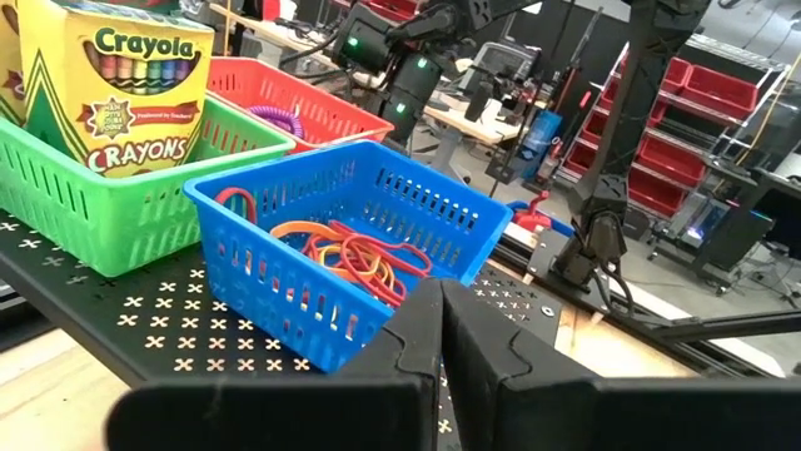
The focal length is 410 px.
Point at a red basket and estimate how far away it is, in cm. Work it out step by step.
Pixel: (719, 92)
Endpoints: (715, 109), (727, 75)
Span in the image = √((727 - 715)² + (109 - 75)²) = 36 px
Actual span ≈ 29.0 cm
Distance = focal length × actual span / span in the image = 410 × 29.0 / 36 = 330.3 cm
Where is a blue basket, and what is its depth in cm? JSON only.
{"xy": [354, 183], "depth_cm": 27.9}
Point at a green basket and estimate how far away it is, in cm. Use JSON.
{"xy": [120, 221], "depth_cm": 15.4}
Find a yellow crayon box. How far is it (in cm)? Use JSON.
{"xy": [115, 58], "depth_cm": 17.4}
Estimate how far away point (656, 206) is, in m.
3.741
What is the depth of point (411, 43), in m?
0.472
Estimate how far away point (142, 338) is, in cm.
15.7
